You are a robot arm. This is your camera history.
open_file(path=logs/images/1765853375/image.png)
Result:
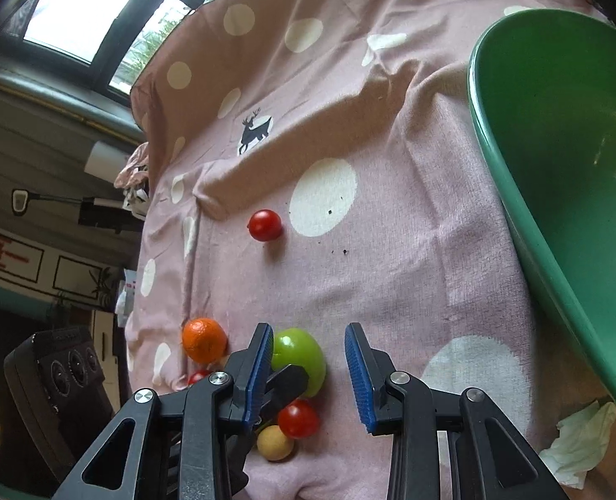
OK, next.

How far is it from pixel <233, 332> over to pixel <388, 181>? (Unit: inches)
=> 7.3
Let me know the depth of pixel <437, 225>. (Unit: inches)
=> 5.0
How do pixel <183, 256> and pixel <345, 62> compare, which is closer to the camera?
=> pixel <345, 62>
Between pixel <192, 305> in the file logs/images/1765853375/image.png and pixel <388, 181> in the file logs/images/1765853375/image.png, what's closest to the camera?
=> pixel <388, 181> in the file logs/images/1765853375/image.png
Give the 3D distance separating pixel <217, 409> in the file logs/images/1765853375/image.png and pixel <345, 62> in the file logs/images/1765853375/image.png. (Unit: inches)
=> 13.1
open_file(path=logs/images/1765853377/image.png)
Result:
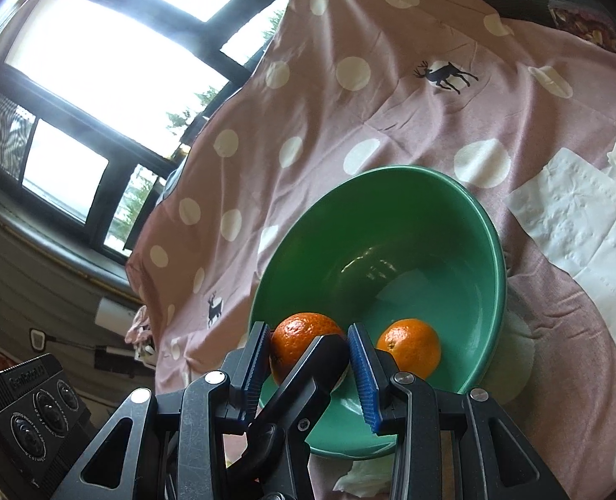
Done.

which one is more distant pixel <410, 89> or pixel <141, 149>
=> pixel <141, 149>
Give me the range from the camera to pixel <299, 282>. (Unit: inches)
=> 9.8
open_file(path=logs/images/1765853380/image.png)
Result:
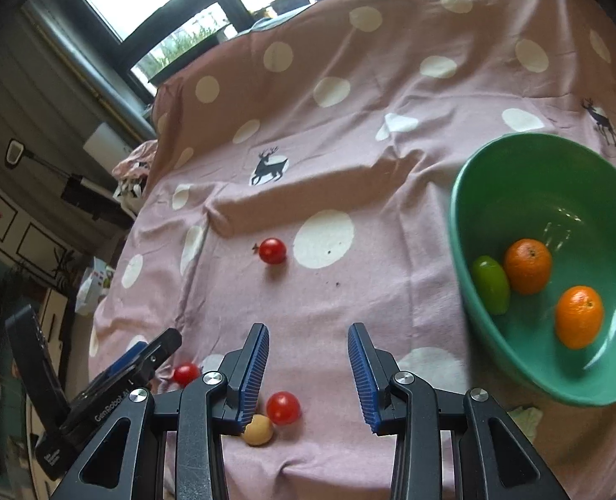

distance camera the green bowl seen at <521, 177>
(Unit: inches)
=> 6.2
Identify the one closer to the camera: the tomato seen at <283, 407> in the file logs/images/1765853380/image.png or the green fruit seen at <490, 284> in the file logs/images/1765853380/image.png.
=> green fruit
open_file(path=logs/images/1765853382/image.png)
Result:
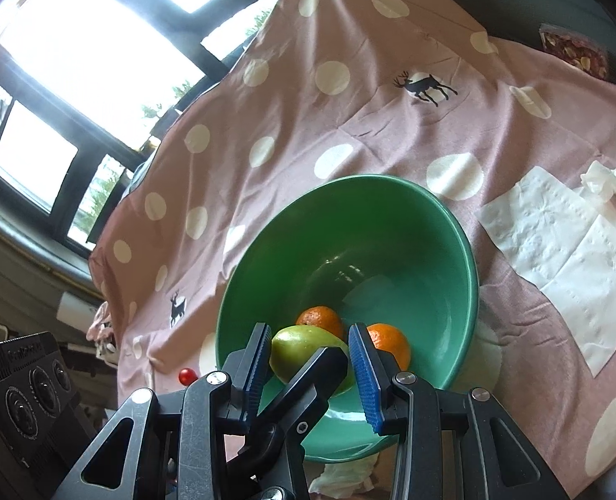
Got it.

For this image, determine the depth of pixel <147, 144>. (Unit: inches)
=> 41.4
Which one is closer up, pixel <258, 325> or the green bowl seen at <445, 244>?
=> pixel <258, 325>
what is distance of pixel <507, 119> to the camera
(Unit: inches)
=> 7.7
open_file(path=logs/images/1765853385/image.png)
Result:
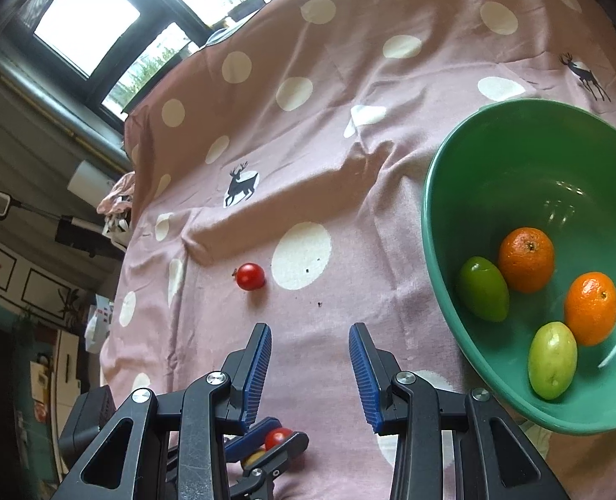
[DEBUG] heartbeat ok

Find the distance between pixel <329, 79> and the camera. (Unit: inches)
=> 13.5
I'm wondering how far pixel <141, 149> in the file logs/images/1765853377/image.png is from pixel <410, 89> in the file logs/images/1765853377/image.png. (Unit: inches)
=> 46.7
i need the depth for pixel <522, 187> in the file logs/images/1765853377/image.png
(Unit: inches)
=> 6.1
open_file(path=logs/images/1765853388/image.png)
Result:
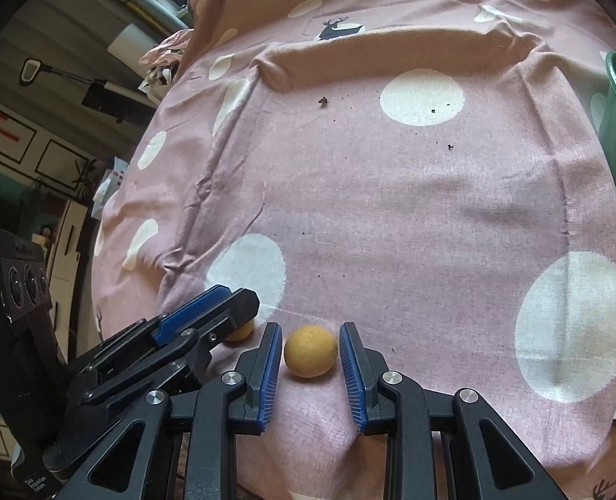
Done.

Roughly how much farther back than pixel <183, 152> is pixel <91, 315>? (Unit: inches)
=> 34.3
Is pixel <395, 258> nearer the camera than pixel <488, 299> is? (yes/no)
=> No
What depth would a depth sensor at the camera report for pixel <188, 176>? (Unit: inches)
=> 9.8
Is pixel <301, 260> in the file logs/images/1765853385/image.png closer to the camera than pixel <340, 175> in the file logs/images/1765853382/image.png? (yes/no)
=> Yes
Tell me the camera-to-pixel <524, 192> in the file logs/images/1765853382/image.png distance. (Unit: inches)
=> 6.7
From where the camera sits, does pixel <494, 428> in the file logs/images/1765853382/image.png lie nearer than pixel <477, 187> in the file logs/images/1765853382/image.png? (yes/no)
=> Yes
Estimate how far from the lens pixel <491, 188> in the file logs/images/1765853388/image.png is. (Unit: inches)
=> 4.5
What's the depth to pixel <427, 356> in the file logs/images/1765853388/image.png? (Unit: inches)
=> 4.2
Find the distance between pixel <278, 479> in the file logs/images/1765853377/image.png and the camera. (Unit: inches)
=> 1.9
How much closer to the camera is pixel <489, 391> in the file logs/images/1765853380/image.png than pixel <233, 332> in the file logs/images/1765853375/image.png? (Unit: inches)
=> 3.9
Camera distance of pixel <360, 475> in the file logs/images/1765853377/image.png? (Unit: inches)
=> 5.1
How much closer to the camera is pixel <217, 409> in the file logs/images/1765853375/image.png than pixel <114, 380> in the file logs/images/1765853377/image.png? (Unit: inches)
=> 55.7
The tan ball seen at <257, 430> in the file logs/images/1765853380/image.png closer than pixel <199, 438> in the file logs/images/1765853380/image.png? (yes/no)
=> No
